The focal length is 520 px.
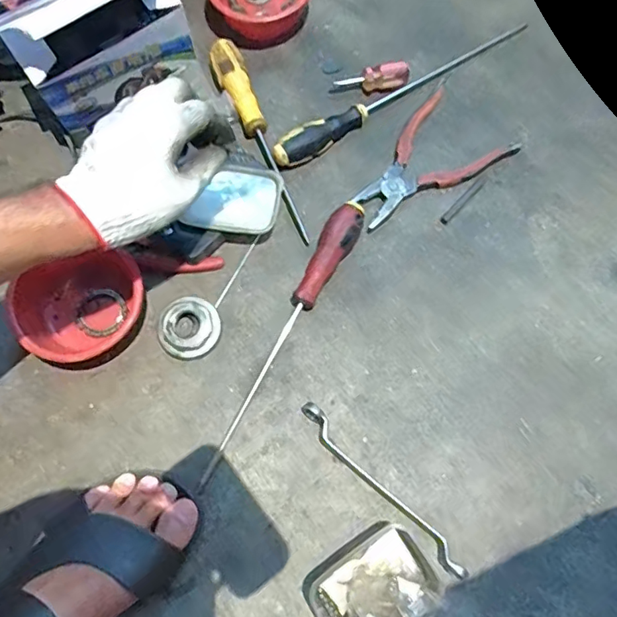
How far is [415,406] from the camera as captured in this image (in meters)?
0.49

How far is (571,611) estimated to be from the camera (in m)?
0.45

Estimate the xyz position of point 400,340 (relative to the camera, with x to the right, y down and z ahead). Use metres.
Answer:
(0.091, 0.032, 0.516)

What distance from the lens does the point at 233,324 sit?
515 millimetres

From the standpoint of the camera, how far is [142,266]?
529mm

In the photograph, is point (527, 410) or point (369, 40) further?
point (369, 40)

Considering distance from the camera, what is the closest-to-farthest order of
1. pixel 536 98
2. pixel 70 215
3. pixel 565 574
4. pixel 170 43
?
pixel 70 215 → pixel 565 574 → pixel 170 43 → pixel 536 98

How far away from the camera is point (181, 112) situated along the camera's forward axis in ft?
1.26

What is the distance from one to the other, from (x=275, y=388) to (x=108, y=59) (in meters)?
0.35

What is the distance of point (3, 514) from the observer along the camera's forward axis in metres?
0.47

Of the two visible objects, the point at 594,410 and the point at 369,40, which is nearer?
the point at 594,410

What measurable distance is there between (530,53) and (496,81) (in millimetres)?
58

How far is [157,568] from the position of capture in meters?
0.43

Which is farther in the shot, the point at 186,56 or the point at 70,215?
the point at 186,56

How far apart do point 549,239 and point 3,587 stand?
586 mm

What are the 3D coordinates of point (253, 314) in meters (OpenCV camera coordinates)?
(-0.055, 0.006, 0.518)

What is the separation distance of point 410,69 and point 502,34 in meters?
0.13

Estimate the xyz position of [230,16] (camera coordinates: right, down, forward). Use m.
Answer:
(-0.087, -0.325, 0.580)

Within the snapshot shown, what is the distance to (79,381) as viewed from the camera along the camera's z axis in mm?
501

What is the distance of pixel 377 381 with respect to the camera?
1.652 ft

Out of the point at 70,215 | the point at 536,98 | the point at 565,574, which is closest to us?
the point at 70,215

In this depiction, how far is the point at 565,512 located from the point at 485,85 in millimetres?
456

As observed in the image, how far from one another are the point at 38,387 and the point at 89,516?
14.2 centimetres
